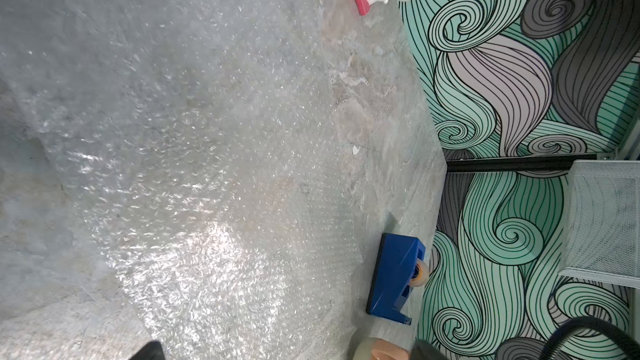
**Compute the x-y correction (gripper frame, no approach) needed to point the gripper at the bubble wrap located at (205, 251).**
7.1 centimeters to the left; 4.2 centimeters down

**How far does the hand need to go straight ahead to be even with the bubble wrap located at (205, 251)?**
11.5 centimeters

